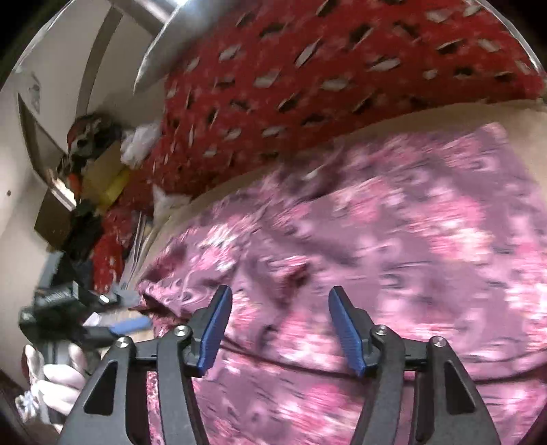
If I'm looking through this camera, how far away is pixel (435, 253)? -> approx. 11.0 cm
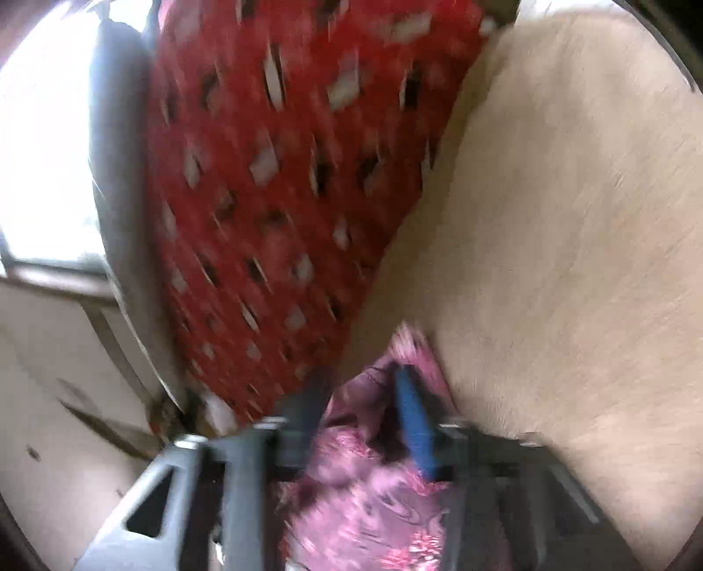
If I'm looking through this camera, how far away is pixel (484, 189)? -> approx. 12.5 cm
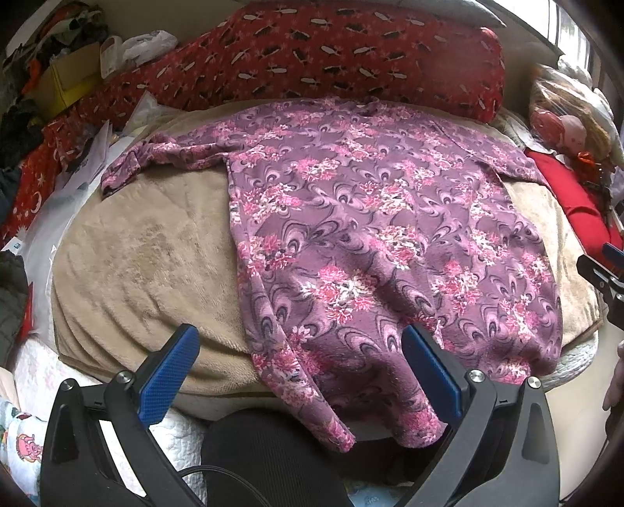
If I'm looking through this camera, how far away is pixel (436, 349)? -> approx. 7.9 cm
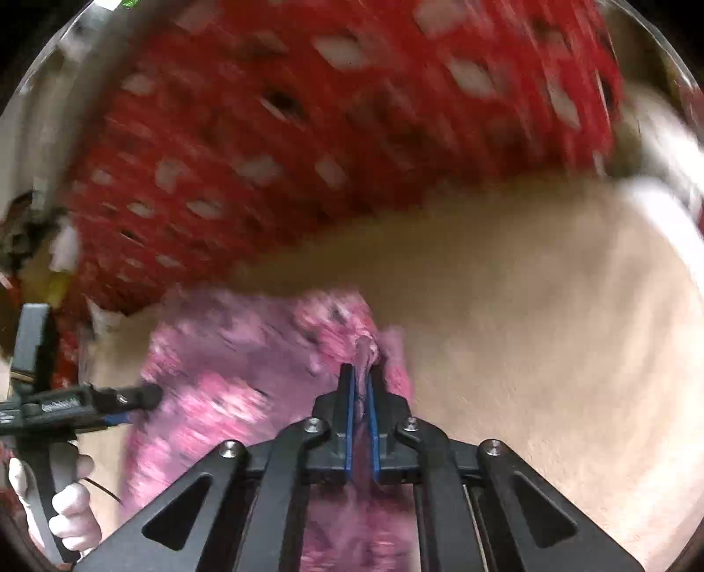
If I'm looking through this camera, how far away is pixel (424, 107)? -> approx. 16.5 cm
